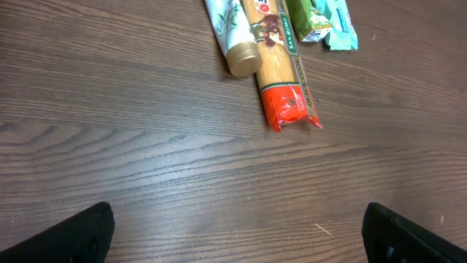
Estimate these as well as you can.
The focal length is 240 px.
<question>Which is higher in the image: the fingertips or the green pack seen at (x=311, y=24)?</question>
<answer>the green pack seen at (x=311, y=24)</answer>
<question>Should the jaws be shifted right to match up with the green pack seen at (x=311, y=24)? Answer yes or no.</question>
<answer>yes</answer>
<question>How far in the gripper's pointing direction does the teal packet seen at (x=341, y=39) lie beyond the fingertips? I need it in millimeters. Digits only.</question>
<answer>399</answer>
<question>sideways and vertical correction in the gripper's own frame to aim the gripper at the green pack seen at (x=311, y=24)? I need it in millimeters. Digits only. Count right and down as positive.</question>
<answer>(128, -60)</answer>
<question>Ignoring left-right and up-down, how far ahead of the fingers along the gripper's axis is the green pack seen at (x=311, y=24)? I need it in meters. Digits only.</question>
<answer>0.361</answer>
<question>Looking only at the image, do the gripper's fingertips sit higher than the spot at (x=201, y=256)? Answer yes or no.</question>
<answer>yes</answer>
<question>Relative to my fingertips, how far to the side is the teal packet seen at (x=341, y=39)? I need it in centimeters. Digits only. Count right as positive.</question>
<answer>19.8</answer>
